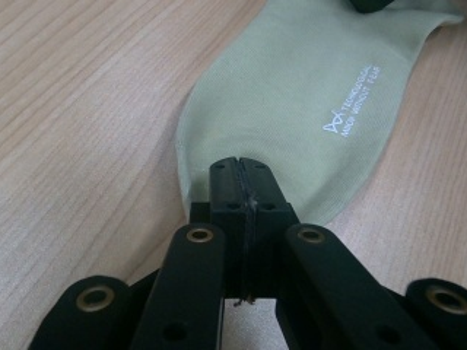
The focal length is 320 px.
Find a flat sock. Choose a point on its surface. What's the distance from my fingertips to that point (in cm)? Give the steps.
Where the fingertips would meet: at (234, 196), depth ≈ 11.4 cm
Flat sock: at (307, 95), depth ≈ 12.5 cm
Forward = object depth - fingertip depth = 12.5 - 11.4 = 1.1 cm
Right of the fingertips ≈ 3.0 cm
Down from the fingertips ≈ -3.9 cm
Total distance = √(forward² + right² + down²) = √(1.1² + 3.0² + (-3.9)²) = 5.0 cm
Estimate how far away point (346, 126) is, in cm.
12.5
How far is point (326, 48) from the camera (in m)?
0.147
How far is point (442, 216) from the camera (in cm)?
12.3
